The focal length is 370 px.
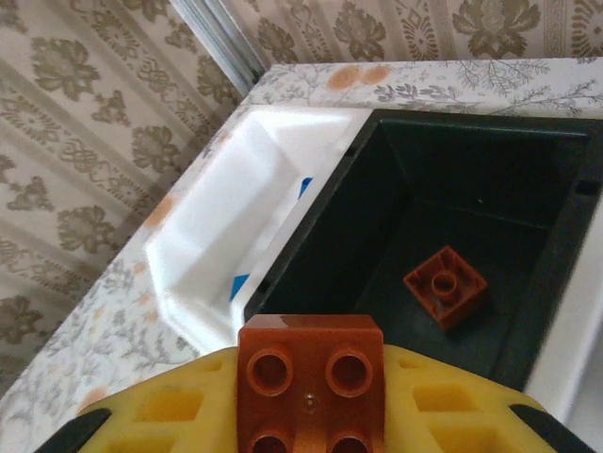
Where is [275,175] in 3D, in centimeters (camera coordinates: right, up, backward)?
(-2.5, 4.5, -32.3)

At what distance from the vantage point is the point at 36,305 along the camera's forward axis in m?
0.46

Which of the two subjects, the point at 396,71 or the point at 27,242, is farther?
the point at 27,242

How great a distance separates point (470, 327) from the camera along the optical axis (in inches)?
7.83

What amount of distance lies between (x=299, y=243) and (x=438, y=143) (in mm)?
93

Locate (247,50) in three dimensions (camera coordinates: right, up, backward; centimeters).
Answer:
(-8.2, 25.4, -53.0)

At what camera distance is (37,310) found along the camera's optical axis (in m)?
0.47

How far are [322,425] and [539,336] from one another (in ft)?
0.28

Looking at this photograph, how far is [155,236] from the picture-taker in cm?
26.4

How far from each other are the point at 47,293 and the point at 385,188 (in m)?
0.46

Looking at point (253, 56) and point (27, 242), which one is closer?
point (27, 242)

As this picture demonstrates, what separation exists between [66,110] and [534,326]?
501mm

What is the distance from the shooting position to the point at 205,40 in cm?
50.9

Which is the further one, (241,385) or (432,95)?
(432,95)

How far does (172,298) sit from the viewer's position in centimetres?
27.3

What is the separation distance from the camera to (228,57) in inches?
20.81

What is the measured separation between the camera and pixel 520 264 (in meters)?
0.20
